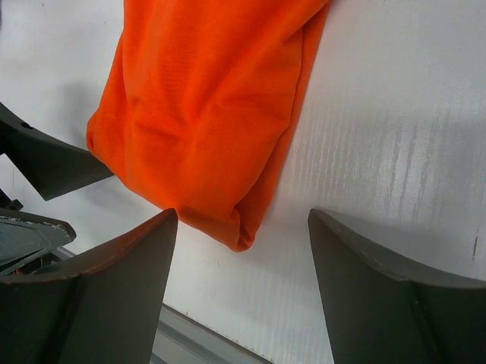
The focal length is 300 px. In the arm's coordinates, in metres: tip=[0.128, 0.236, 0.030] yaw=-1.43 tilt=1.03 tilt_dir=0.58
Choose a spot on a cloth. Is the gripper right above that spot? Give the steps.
Cloth: at (193, 123)
Where the gripper would land: (259, 218)
Error right in the picture ≈ -0.031 m
Error up in the picture ≈ 0.054 m
Picture right, in the arm's axes = (cos(yaw), sin(yaw)) = (cos(-1.43), sin(-1.43)) = (0.140, -0.990)
Picture up, in the arm's axes = (-sin(yaw), cos(yaw)) = (0.990, 0.140)
Move = error right × picture right + error up × picture up = -0.031 × (0.140, -0.990) + 0.054 × (0.990, 0.140) = (0.049, 0.038) m
Goal = tip + move = (0.128, 0.236) + (0.049, 0.038) = (0.177, 0.274) m
Distance to move = √(0.049² + 0.038²) = 0.062 m
Lined up (within 0.02 m)? 0.062 ≥ 0.02, so no
